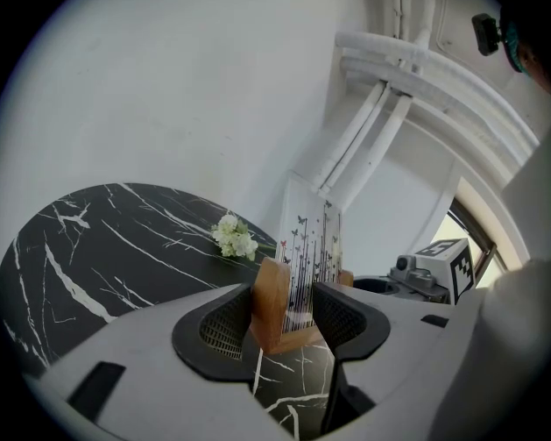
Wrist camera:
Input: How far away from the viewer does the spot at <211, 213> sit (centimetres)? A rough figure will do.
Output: 49 cm
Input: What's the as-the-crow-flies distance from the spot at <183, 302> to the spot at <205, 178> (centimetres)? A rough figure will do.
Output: 59 cm
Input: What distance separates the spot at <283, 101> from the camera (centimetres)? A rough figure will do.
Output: 54 cm
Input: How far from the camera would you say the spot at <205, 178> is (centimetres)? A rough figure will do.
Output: 54 cm
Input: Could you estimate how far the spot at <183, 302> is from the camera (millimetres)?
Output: 66 mm
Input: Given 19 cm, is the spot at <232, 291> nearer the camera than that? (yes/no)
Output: yes
